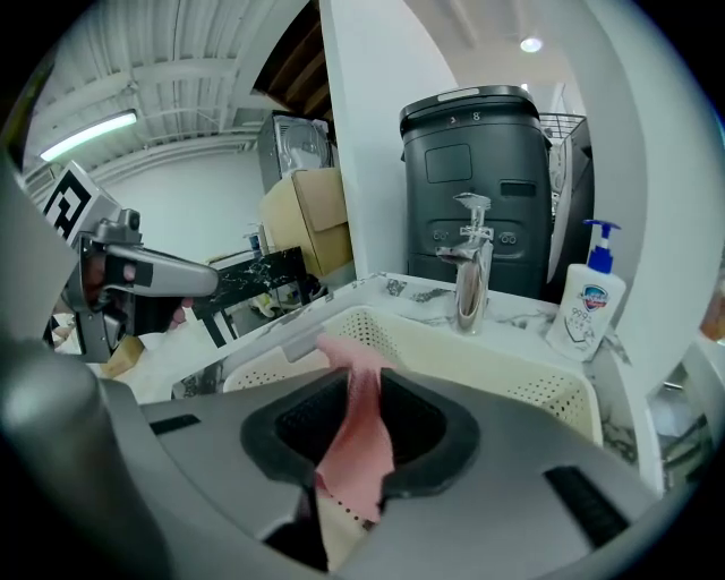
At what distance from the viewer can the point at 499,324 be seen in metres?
0.222

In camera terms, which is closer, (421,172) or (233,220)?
(421,172)

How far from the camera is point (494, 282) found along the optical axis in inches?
20.04

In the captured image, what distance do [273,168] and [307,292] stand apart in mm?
1233

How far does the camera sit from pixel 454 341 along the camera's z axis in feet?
0.676

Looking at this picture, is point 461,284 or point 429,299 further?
point 429,299

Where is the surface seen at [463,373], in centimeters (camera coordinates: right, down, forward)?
(14.0, 12.0, 20.3)

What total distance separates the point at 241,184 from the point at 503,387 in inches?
143.42

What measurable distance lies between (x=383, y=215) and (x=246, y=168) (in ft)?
10.230

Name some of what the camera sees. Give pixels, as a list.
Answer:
- pink towel [357,425]

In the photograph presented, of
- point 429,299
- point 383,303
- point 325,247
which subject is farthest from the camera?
point 325,247

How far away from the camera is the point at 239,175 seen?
2.230 m

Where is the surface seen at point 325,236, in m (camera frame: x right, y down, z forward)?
(-0.167, -0.227, 0.732)

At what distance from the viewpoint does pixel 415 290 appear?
32.3 centimetres

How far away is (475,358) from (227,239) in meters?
3.357

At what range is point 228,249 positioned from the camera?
240.5 centimetres

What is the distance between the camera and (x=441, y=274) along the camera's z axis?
0.627m

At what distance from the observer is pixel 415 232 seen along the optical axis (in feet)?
2.179
